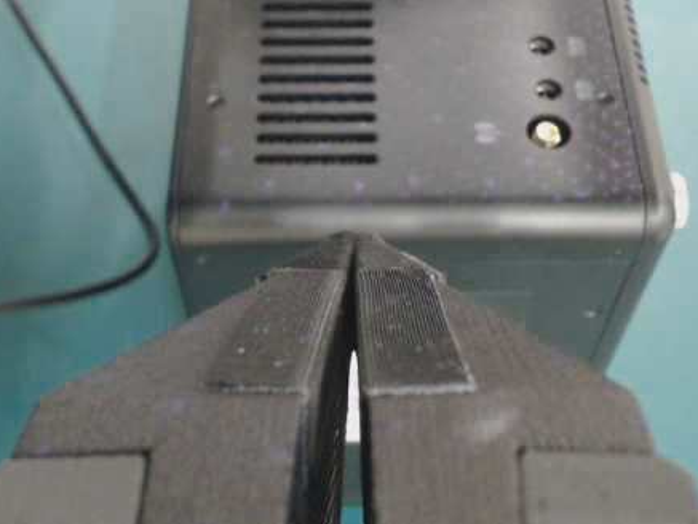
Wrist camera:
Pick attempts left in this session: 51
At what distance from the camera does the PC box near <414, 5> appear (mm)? I'd say 263 mm.
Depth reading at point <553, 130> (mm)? Estimated at 244 mm.
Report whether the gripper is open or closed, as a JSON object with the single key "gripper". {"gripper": "closed"}
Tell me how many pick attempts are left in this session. There are 51 pick attempts left in this session.
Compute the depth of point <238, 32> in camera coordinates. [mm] Roughly 259 mm from the viewpoint.
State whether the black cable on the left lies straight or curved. Curved
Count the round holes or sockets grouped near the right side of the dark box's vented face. Three
